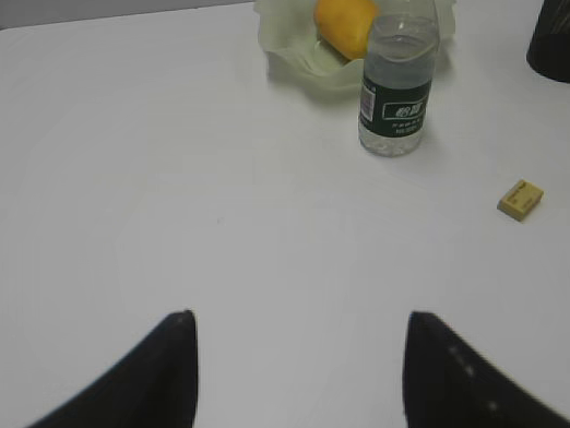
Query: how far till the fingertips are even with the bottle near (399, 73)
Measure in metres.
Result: 0.339m.
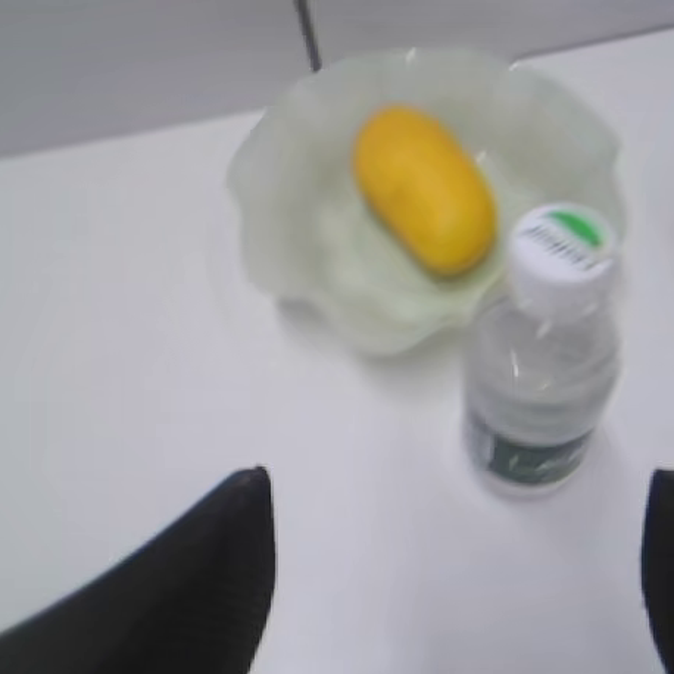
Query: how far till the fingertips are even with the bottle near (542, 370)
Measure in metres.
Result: 0.130m.
